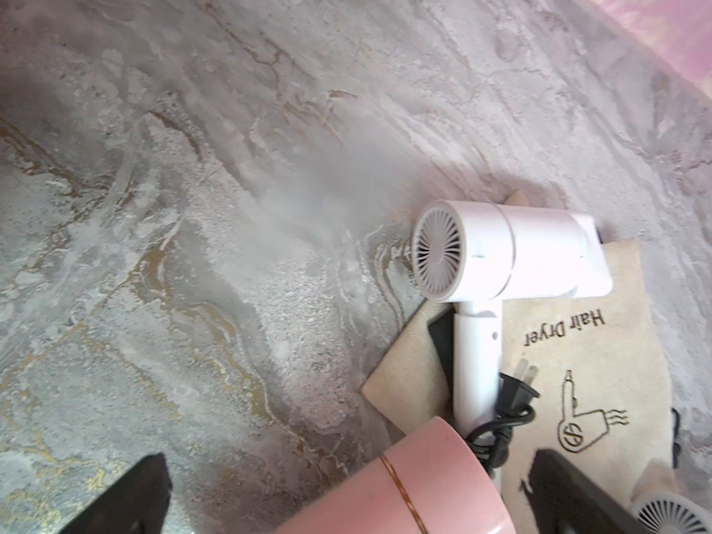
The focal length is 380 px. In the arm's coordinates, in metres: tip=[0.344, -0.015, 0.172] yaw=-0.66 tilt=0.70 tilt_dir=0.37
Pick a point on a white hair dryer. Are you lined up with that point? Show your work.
White hair dryer: pixel (491, 254)
Spot straight below the gripper: (251, 369)
Offset right in the image ≈ 0.135 m
Offset up in the image ≈ 0.067 m
Image right, in the arm's axes = (cos(yaw), sin(yaw)) = (cos(-0.66), sin(-0.66)) = (0.790, -0.613)
Image up, in the arm's axes = (-sin(yaw), cos(yaw)) = (0.613, 0.790)
Move = offset right × image right + offset up × image up = 0.135 × (0.790, -0.613) + 0.067 × (0.613, 0.790) = (0.148, -0.030) m
New position = tip + move = (0.344, -0.015) + (0.148, -0.030) = (0.492, -0.045) m
Distance to move = √(0.148² + (-0.030)²) = 0.151 m
Lined up (within 0.02 m)? 0.151 ≥ 0.02, so no
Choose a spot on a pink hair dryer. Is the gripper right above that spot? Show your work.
Pink hair dryer: pixel (409, 531)
Spot straight below the gripper: (251, 369)
Offset right in the image ≈ 0.054 m
Offset up in the image ≈ -0.055 m
Image right, in the arm's axes = (cos(yaw), sin(yaw)) = (cos(-0.66), sin(-0.66)) = (0.790, -0.613)
Image up, in the arm's axes = (-sin(yaw), cos(yaw)) = (0.613, 0.790)
Move = offset right × image right + offset up × image up = 0.054 × (0.790, -0.613) + (-0.055) × (0.613, 0.790) = (0.009, -0.077) m
New position = tip + move = (0.344, -0.015) + (0.009, -0.077) = (0.353, -0.092) m
Distance to move = √(0.009² + (-0.077)²) = 0.078 m
Lined up (within 0.02 m)? 0.078 ≥ 0.02, so no
